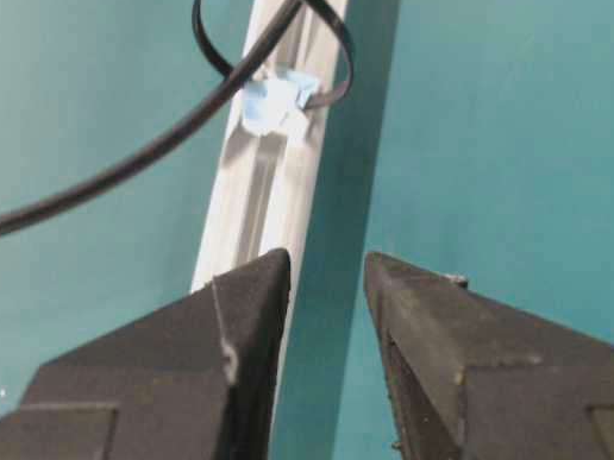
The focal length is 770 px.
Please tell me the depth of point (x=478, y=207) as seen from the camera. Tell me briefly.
Approximately 0.261 m.
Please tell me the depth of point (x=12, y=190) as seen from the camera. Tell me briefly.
Approximately 0.242 m.
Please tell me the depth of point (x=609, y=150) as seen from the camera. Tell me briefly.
Approximately 0.275 m.
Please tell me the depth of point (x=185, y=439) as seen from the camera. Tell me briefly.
Approximately 0.068 m.
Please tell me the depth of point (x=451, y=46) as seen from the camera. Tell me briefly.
Approximately 0.280 m.
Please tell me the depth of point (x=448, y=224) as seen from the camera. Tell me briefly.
Approximately 0.258 m.
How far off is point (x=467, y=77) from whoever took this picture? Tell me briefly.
Its depth is about 0.277 m.
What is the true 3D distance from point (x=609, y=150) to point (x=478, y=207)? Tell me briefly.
The distance is about 0.055 m.
